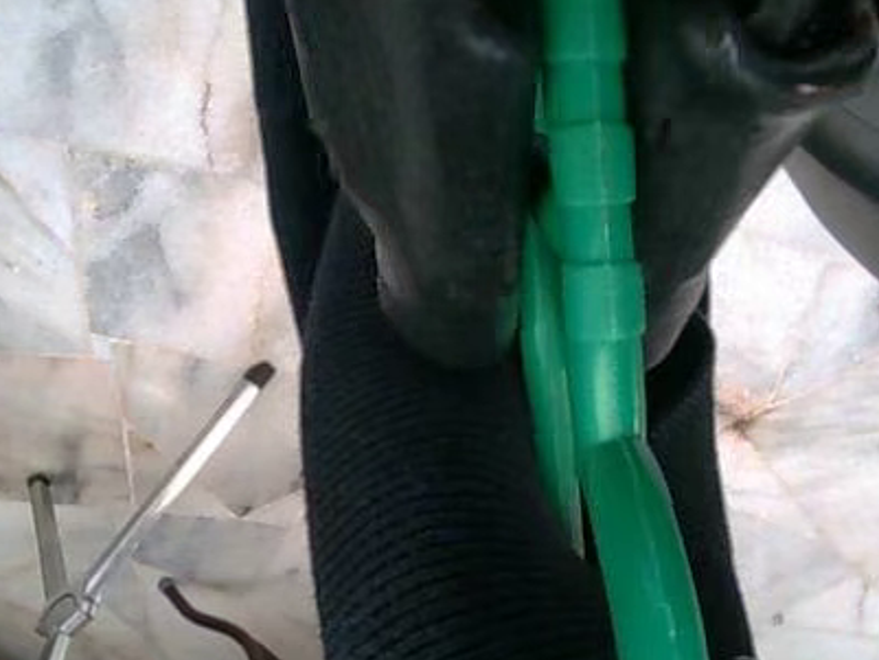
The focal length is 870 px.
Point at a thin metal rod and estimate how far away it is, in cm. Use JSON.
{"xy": [264, 371], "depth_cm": 106.7}
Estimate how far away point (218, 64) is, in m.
0.827
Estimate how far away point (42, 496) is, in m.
1.219
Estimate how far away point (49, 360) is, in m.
1.097
